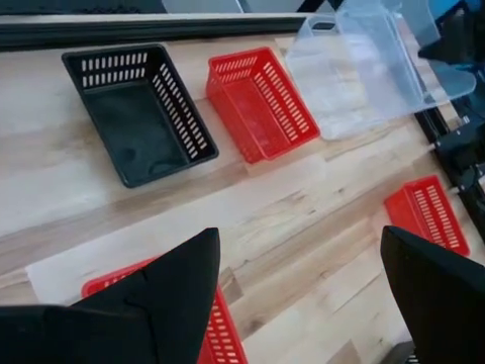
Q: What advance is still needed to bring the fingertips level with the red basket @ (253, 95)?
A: 16.9 in
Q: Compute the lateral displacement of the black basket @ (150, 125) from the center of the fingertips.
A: 6.4 in left
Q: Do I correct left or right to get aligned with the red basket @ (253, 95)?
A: Left
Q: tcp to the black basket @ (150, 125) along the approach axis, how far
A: 12.3 in
